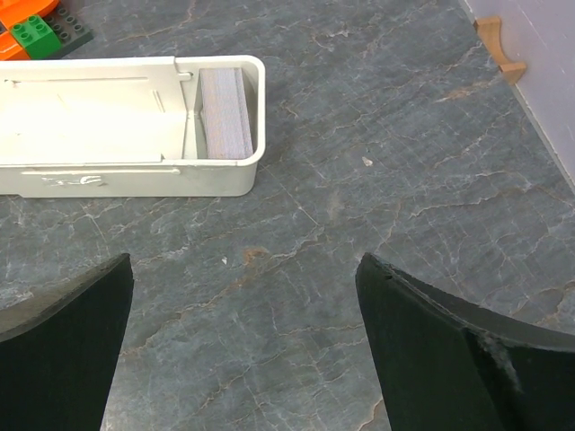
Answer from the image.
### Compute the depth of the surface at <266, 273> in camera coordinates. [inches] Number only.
11.4

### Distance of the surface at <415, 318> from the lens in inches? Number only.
4.0

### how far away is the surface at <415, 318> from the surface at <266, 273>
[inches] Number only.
7.7

